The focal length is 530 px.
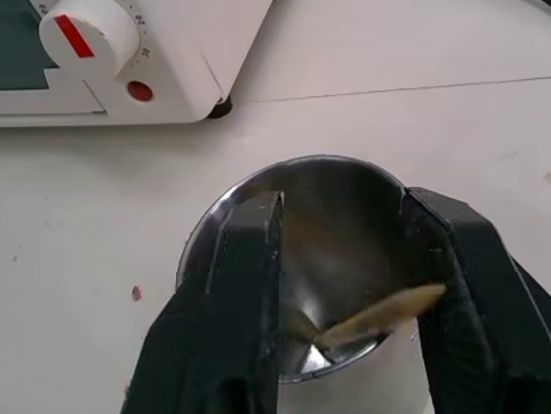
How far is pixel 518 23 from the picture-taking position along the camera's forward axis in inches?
11.41

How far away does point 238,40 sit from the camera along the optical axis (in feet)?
0.911

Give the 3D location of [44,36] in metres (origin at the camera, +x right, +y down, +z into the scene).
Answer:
(-0.099, -0.074, 0.230)

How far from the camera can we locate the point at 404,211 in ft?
0.297

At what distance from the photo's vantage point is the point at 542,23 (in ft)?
0.930

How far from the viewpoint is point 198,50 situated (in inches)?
9.83

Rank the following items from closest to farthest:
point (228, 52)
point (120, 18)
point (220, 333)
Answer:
point (220, 333), point (120, 18), point (228, 52)

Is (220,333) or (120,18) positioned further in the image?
(120,18)

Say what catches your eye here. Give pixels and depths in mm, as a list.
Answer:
- wooden skewer (383, 310): 82 mm

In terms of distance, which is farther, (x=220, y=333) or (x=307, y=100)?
(x=307, y=100)

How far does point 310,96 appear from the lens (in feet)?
0.989

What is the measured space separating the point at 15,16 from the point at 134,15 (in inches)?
2.86

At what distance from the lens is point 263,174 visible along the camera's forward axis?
126mm

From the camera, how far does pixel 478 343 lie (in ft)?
0.202

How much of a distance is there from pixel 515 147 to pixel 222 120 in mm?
162

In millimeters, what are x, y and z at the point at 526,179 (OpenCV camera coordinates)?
(109, -12, 221)

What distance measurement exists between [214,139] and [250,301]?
24.1cm

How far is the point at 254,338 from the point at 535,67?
260 mm
